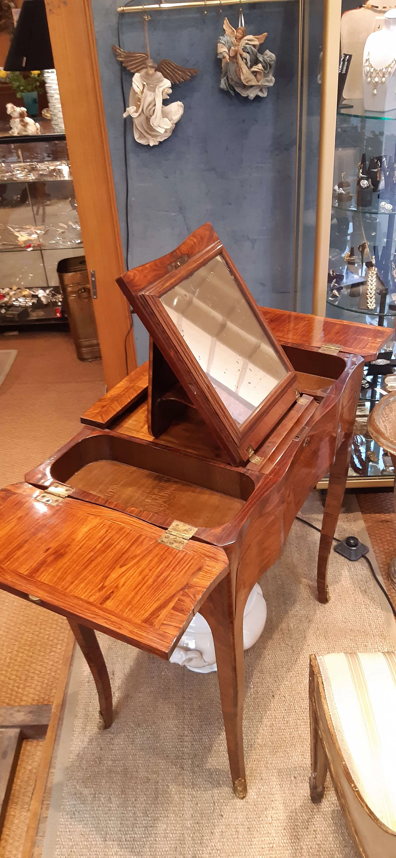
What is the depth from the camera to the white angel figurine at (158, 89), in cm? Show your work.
Opposite edges: (148, 54), (148, 145)
Actual span parallel to the image plane ≈ 29.7 cm
Span in the image = 145 - 54 = 91 px
Focal length ≈ 540 px
Depth = focal length × actual span / span in the image = 540 × 29.7 / 91 = 176.2 cm
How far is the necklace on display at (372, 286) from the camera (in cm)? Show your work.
Opposite edges: (373, 255), (370, 310)
Actual span parallel to the image plane ≈ 19.8 cm
Span in the image = √((373 - 370)² + (310 - 255)²) = 55 px
Depth = focal length × actual span / span in the image = 540 × 19.8 / 55 = 194.4 cm
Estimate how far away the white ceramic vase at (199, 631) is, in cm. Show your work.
Opposite edges: (170, 662), (264, 599)
Actual span parallel to the image plane ≈ 31.2 cm
Span in the image = √((264 - 170)² + (662 - 599)²) = 113 px
Depth = focal length × actual span / span in the image = 540 × 31.2 / 113 = 149.1 cm
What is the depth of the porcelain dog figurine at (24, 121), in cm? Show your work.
Opposite edges: (6, 104), (39, 134)
Actual span parallel to the image plane ≈ 24.5 cm
Span in the image = √((39 - 6)² + (134 - 104)²) = 45 px
Depth = focal length × actual span / span in the image = 540 × 24.5 / 45 = 294.0 cm
